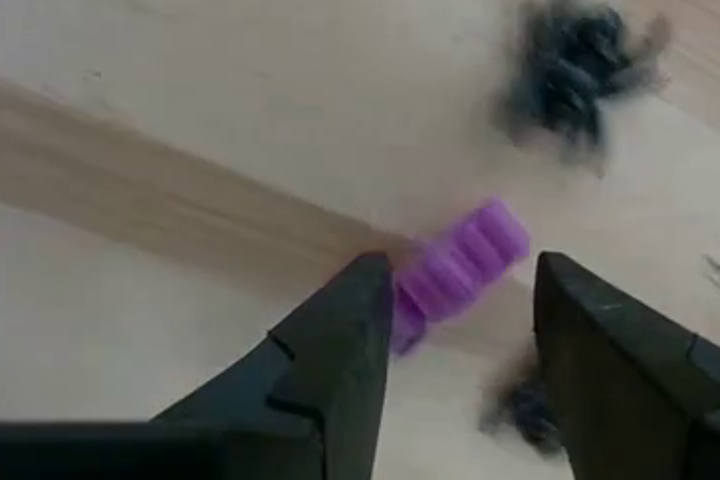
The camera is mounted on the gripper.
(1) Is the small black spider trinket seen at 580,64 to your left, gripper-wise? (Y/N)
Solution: N
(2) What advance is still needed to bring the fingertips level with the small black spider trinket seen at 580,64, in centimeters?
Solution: That'd be 2 cm.
